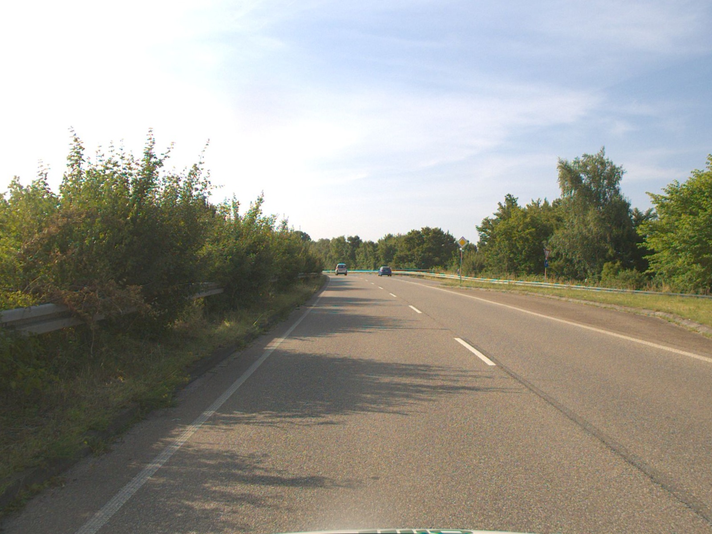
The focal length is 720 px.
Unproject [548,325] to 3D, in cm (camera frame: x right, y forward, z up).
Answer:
(472, 1748, -138)

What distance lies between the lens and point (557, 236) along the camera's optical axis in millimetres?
59147

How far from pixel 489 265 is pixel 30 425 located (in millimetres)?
70334

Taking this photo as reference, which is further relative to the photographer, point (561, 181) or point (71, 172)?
point (561, 181)

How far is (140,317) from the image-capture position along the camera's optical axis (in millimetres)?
10653

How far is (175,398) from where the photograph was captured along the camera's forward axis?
810cm

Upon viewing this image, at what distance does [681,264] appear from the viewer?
26346 millimetres

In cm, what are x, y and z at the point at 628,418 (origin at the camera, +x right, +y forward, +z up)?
(273, 712, -145)

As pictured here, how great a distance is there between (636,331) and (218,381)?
1066cm

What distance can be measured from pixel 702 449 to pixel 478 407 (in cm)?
236

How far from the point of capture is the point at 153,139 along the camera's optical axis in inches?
428

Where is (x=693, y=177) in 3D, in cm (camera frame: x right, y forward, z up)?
(1298, 2719, 326)

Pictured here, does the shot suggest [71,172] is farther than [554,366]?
No

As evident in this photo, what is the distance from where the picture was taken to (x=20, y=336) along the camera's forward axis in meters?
7.00

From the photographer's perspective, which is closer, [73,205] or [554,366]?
[73,205]

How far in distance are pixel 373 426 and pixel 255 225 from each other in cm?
1319

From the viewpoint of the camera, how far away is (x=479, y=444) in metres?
6.12

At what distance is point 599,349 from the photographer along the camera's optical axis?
1284cm

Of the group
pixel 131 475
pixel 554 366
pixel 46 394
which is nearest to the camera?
pixel 131 475

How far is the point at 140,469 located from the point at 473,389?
14.9 ft

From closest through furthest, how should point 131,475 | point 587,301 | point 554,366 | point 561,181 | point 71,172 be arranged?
point 131,475 → point 71,172 → point 554,366 → point 587,301 → point 561,181

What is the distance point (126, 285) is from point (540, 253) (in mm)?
56929

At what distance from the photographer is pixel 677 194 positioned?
27.6 m
